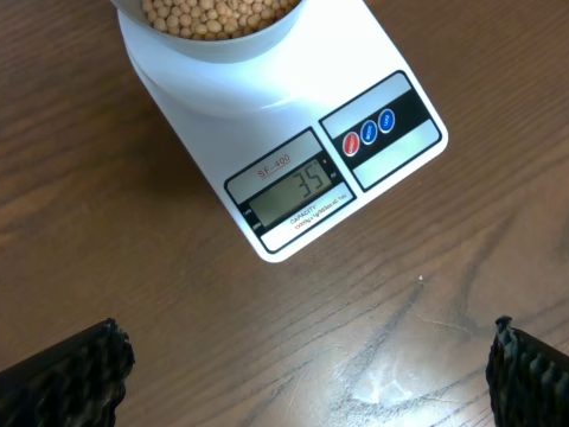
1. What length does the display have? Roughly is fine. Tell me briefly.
Roughly 2 inches.
